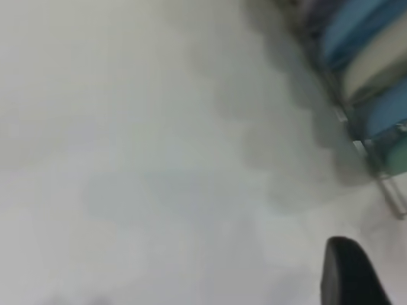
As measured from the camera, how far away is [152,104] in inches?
11.72

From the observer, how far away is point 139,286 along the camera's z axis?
245 mm

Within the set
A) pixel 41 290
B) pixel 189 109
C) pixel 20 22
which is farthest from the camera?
pixel 189 109

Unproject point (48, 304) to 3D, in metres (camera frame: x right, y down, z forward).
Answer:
(-0.070, 0.069, 0.215)

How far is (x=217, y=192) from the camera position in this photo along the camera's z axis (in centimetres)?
30.3

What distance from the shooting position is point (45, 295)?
0.215 metres

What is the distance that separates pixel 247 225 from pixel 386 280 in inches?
5.94

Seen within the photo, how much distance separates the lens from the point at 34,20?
0.879ft

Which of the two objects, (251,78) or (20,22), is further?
(251,78)

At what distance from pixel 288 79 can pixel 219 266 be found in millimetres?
188

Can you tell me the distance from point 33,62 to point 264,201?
0.171 metres

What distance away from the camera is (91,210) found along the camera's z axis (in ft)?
0.804

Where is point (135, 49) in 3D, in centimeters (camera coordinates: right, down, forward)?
(-4.3, -6.6, 30.6)

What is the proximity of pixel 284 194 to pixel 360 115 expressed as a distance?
4.65 inches

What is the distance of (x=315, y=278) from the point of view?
0.329 meters

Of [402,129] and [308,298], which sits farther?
[402,129]

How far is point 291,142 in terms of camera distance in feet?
1.215

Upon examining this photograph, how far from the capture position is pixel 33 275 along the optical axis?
0.707ft

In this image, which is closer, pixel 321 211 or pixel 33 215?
pixel 33 215

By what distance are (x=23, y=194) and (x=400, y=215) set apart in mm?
336

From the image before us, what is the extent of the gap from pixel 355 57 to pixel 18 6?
250mm

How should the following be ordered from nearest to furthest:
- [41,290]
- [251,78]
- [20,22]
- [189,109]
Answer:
[41,290] < [20,22] < [189,109] < [251,78]

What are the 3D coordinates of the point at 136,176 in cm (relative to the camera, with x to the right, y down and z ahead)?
(-3.8, 1.4, 27.0)
